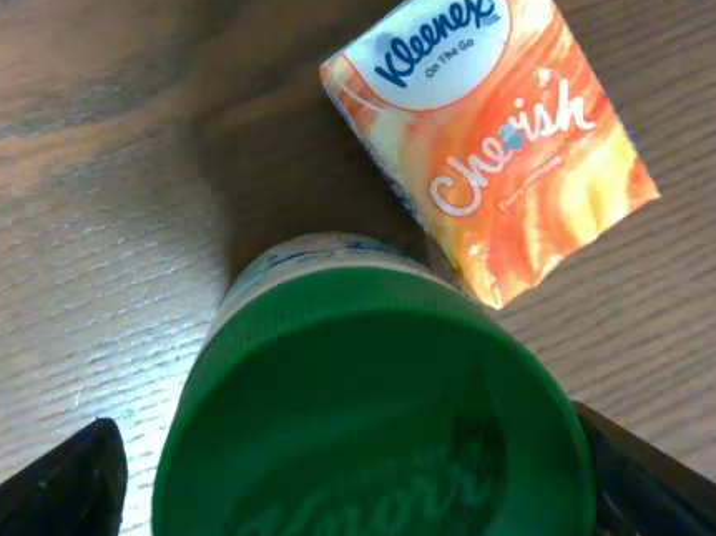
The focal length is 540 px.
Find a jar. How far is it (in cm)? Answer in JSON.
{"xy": [371, 422], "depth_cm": 7.4}
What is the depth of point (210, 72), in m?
0.146
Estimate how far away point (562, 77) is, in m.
0.123
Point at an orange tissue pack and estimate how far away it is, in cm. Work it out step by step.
Position in the image: (489, 123)
Edges: (409, 1), (584, 246)
Apparent size = √((584 - 409)² + (246 - 1)²) = 301 px
Real size ≈ 7.2 cm
Distance from the camera = focal length · real size / apparent size = 540 · 7.2 / 301 = 12.9 cm
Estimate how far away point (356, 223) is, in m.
0.156
